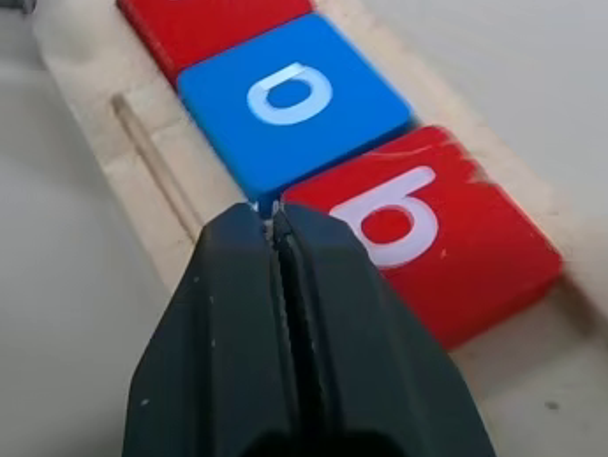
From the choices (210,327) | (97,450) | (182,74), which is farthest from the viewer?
(182,74)

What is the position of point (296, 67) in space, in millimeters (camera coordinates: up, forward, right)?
(30, 127, -1)

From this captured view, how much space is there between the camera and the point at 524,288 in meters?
0.103

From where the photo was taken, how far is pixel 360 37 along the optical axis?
13.9cm

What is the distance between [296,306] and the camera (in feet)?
0.248

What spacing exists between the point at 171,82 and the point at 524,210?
6.6cm

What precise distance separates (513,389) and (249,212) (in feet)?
0.146

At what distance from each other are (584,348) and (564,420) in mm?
11

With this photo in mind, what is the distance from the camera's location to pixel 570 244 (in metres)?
0.116

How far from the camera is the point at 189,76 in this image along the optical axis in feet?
0.416

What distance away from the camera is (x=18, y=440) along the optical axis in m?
0.102

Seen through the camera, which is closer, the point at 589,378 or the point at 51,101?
the point at 589,378

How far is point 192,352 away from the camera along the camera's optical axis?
2.73 inches

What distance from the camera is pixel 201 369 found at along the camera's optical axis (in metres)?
0.067

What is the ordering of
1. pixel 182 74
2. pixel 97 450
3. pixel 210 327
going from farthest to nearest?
pixel 182 74, pixel 97 450, pixel 210 327

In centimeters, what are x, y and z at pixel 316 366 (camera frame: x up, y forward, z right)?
(-1.3, 6.7, 0.1)

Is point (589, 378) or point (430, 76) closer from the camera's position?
point (589, 378)

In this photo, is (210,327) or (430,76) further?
(430,76)

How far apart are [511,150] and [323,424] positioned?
0.079m

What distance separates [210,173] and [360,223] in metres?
0.030

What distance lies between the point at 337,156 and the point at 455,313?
3.2cm

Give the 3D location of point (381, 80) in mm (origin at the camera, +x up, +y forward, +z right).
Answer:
(27, 126, 14)

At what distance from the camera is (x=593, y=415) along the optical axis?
0.103 metres
